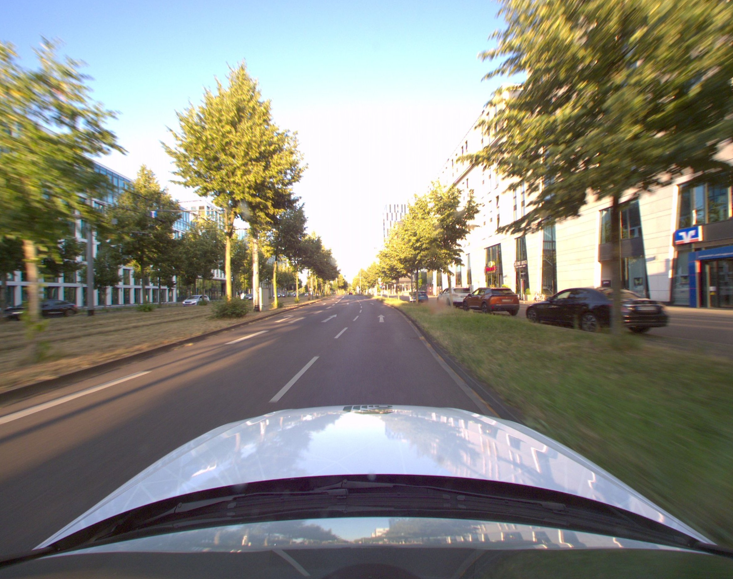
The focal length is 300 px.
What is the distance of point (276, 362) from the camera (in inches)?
262

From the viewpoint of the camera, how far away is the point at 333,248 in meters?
55.2

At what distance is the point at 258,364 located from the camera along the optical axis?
6.49 meters

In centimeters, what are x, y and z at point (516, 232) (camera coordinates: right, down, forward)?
(355, -133, 720)

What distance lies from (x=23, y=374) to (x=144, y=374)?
165cm

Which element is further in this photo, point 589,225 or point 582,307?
point 589,225

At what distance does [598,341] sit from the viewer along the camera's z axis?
6563mm

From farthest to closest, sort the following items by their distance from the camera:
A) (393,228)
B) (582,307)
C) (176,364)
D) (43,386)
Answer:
(393,228)
(582,307)
(176,364)
(43,386)

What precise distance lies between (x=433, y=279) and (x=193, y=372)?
213 feet

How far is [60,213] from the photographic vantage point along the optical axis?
5.90 metres

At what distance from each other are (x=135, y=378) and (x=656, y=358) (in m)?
9.37

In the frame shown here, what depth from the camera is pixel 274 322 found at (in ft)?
50.1

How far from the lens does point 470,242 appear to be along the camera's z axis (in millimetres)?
46639

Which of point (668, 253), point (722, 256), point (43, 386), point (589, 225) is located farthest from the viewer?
point (589, 225)

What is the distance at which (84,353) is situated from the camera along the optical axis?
6.67 m

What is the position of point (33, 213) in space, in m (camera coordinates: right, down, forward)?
(-6.26, -1.42, 5.63)

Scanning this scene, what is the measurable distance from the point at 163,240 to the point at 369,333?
2312 centimetres

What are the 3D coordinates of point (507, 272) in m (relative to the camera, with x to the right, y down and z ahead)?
(16.75, -2.01, 36.07)

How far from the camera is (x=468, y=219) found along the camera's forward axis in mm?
15918

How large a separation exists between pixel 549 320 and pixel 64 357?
1391 cm

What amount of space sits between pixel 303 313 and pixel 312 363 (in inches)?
593

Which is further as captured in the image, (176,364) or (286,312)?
(286,312)

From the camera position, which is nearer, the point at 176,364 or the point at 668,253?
the point at 176,364
